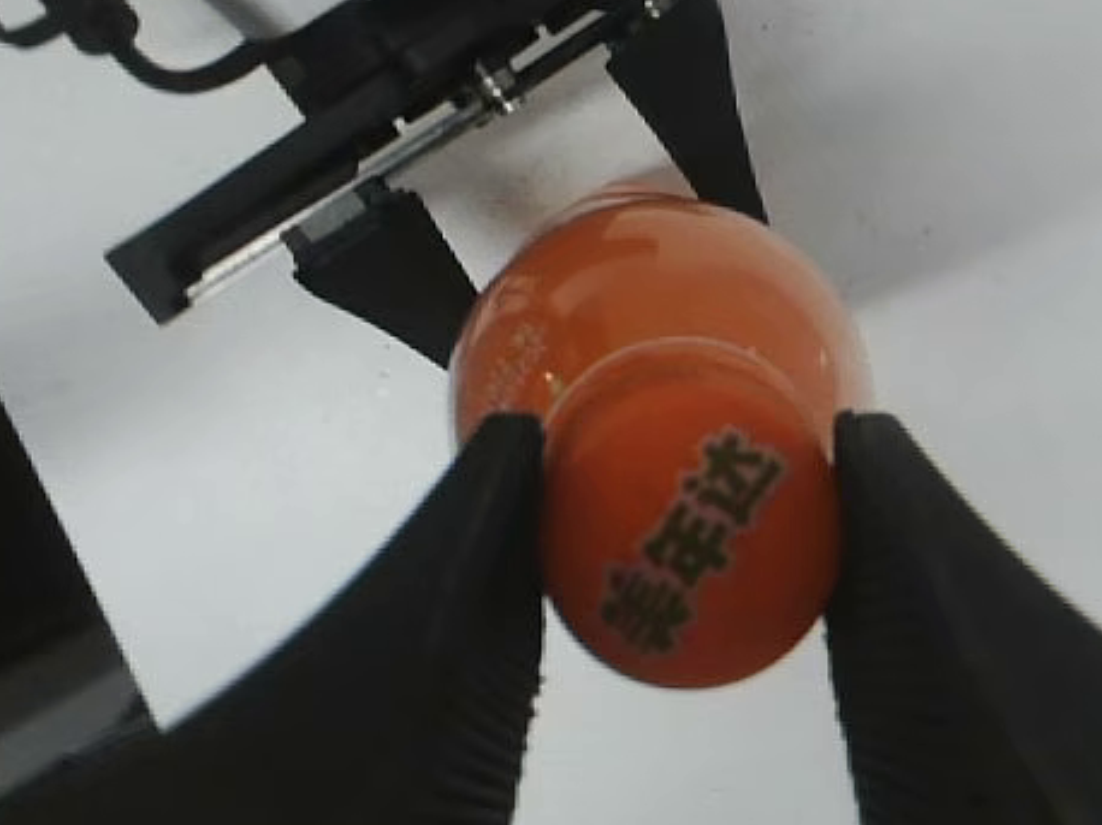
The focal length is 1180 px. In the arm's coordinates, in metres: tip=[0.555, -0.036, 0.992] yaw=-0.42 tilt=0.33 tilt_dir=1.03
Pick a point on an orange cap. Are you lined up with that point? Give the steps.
Orange cap: at (689, 542)
Where the gripper would land: (692, 512)
Offset right in the picture ≈ -0.001 m
Offset up in the picture ≈ 0.003 m
Picture right, in the arm's axes = (cos(yaw), sin(yaw)) = (cos(-0.42), sin(-0.42)) = (0.913, -0.408)
Picture up, in the arm's axes = (-sin(yaw), cos(yaw)) = (0.408, 0.913)
Move = offset right * picture right + offset up * picture up = -0.001 * (0.913, -0.408) + 0.003 * (0.408, 0.913) = (0.000, 0.003) m
Target = tip + move = (0.555, -0.036) + (0.000, 0.003) = (0.555, -0.033) m
Length of the move = sqrt(0.000^2 + 0.003^2) = 0.003 m
Lined up (within 0.02 m)? 0.003 < 0.02, so yes
